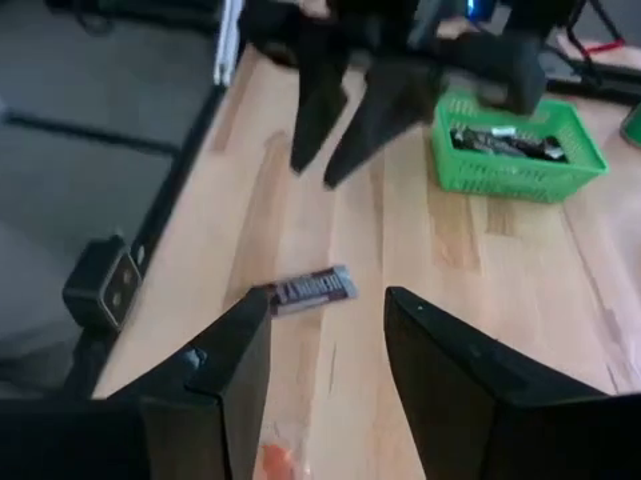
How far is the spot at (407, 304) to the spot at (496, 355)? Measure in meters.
0.025 m
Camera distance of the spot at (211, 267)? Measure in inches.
That's 13.5 in.
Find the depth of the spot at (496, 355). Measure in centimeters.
The camera is 7.3 cm from the spot at (496, 355).
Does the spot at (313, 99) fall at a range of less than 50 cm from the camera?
yes
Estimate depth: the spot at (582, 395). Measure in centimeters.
About 6.3 cm from the camera.
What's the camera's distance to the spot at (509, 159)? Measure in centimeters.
The depth is 40.0 cm.
